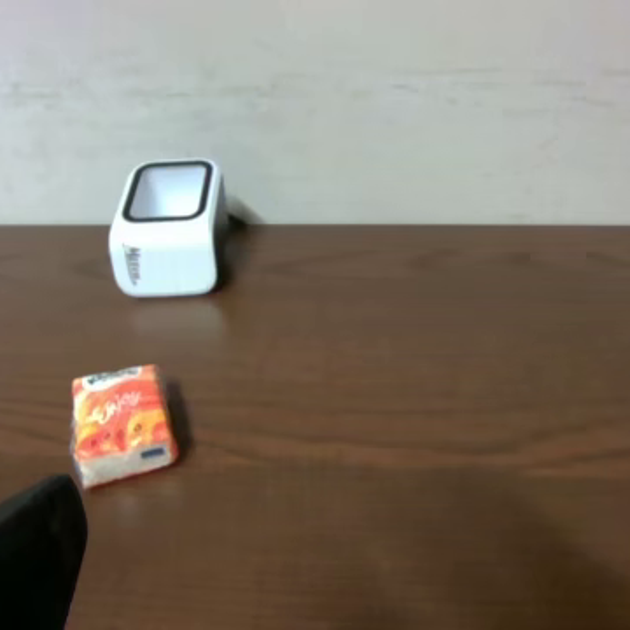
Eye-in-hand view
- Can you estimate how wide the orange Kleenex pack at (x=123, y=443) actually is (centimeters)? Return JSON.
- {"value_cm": 5.0}
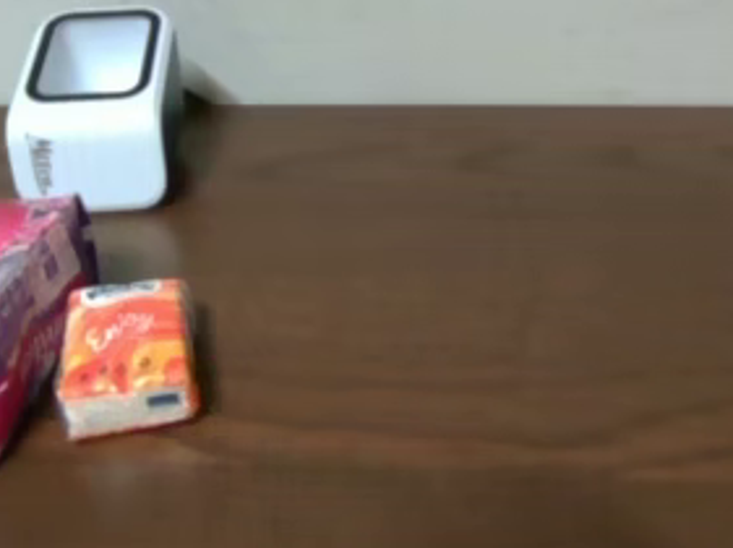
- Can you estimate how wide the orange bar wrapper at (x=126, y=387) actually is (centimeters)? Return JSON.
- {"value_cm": 5.1}
